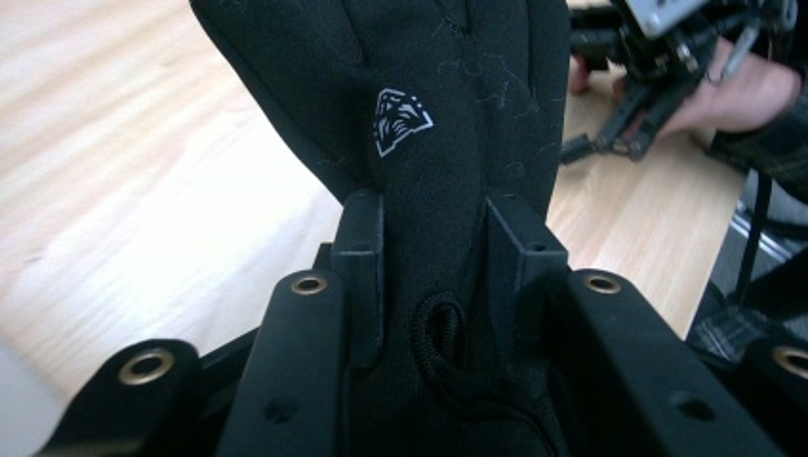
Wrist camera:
- How broad is the small white logo @ x=403, y=117?
- That'd be about 1.3 centimeters.
- At what distance from the camera does the small white logo @ x=403, y=117 appear?
- The camera is 10.2 centimeters from the small white logo @ x=403, y=117.
- the depth at the glove @ x=408, y=90?
- 10.4 centimeters from the camera.
